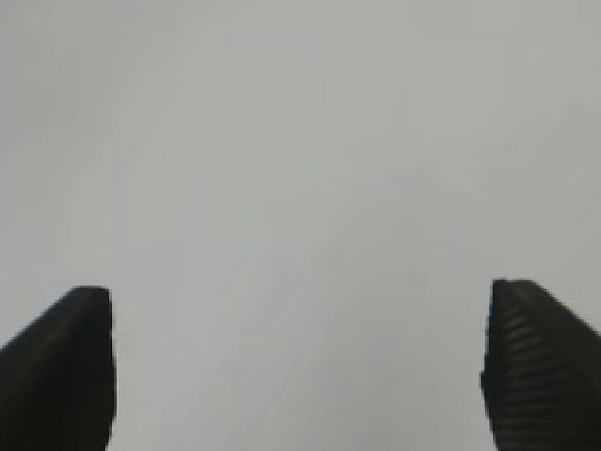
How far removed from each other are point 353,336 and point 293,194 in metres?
0.095

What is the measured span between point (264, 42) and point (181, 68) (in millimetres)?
62

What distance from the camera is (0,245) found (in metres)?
0.415

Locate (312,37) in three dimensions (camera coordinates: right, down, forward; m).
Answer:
(0.008, -0.132, 0.523)

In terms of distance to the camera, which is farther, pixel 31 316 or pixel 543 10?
pixel 543 10

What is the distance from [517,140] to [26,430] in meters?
0.466

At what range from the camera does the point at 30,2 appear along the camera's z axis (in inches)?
19.49

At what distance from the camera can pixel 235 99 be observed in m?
0.487

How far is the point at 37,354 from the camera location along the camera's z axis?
95 mm

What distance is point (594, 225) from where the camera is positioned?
19.24 inches

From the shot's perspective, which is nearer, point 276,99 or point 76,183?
point 76,183

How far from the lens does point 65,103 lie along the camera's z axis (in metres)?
0.464

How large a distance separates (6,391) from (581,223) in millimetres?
454

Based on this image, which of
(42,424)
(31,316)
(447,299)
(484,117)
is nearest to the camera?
(42,424)

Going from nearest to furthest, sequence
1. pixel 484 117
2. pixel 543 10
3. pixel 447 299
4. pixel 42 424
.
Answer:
pixel 42 424 → pixel 447 299 → pixel 484 117 → pixel 543 10

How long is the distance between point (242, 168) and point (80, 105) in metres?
0.107

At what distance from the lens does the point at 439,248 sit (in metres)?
0.462

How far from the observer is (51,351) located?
0.315 ft

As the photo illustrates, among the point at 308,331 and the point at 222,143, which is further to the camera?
the point at 222,143

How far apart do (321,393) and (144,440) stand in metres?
0.093

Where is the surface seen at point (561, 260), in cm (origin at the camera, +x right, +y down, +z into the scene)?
(16.3, 2.2, 47.2)

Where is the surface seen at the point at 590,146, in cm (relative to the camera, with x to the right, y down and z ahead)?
(20.1, -5.4, 51.9)

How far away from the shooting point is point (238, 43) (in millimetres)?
509
